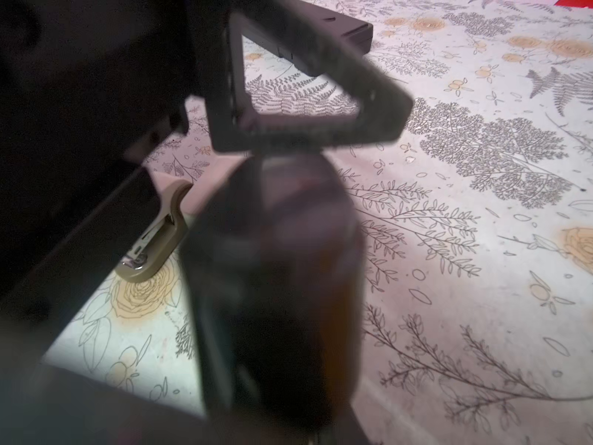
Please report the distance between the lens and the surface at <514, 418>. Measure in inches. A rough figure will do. Roughly 4 in.
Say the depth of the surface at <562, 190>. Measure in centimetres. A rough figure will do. Close to 16 cm.
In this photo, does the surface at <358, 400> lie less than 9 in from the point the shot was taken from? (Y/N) Y
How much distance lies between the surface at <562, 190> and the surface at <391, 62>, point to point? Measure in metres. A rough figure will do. Straight line: 0.19 m.
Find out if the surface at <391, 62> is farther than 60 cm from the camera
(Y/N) N
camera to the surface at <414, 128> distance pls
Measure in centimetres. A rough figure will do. 20 cm from the camera.
